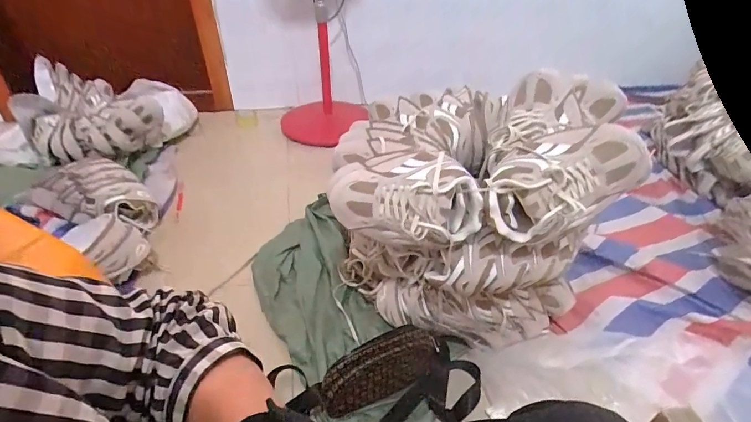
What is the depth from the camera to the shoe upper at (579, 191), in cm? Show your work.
Opposite edges: (489, 216), (644, 142)
Real size parallel to the image plane ≈ 28.1 cm
Size in the image = √((644 − 489)² + (216 − 142)²) = 172 px
Focal length ≈ 390 px
Depth = focal length × real size / size in the image = 390 × 28.1 / 172 = 63.7 cm
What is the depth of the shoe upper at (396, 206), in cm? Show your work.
Opposite edges: (332, 211), (481, 195)
Real size parallel to the image plane ≈ 27.1 cm
Size in the image = √((481 − 332)² + (211 − 195)²) = 150 px
Depth = focal length × real size / size in the image = 390 × 27.1 / 150 = 70.5 cm
